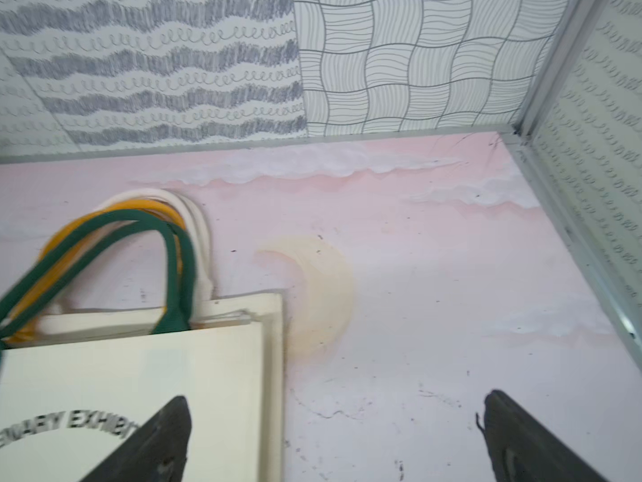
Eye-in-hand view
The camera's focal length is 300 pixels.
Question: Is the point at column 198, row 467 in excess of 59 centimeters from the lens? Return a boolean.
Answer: False

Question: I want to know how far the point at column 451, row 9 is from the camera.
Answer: 40.1 centimeters.

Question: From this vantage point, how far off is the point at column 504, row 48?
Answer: 43.8 centimeters.

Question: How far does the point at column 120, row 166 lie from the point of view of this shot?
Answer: 53.9 centimeters.

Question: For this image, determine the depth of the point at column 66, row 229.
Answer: 40.5 centimeters.

